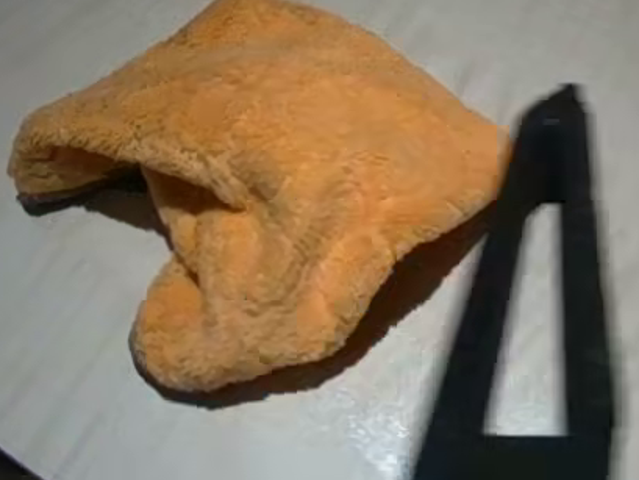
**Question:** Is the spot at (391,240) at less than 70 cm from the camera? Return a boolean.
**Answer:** true

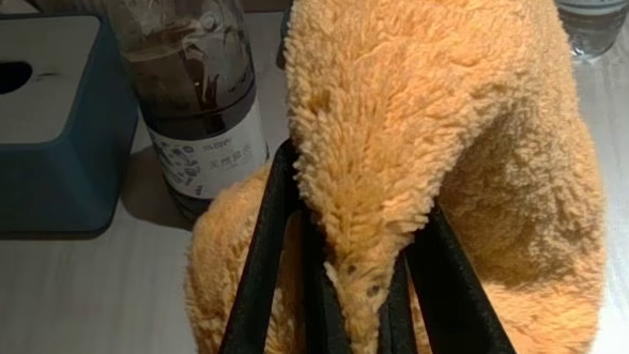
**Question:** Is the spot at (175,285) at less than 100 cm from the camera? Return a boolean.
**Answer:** true

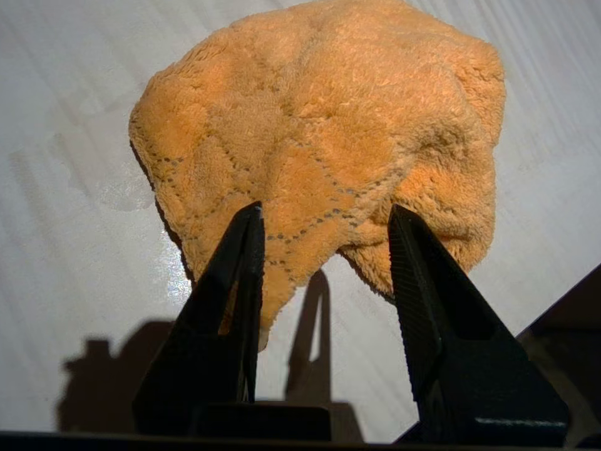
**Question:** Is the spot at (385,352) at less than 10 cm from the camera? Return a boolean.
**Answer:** false

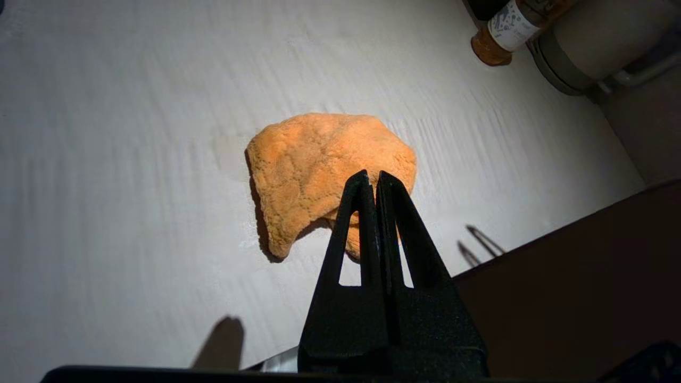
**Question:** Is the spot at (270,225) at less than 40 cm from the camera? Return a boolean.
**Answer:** true

